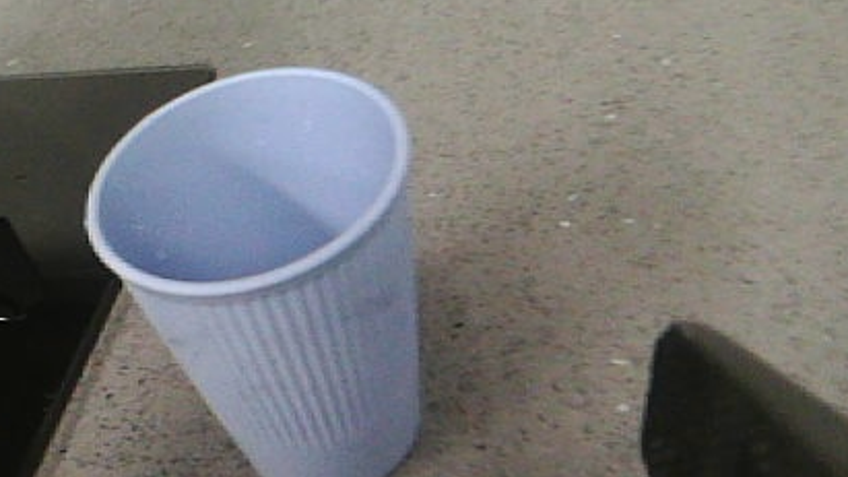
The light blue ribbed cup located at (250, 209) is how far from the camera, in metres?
0.30 m
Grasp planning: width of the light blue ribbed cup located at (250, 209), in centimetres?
7 cm
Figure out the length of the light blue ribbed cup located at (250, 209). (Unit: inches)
4 in
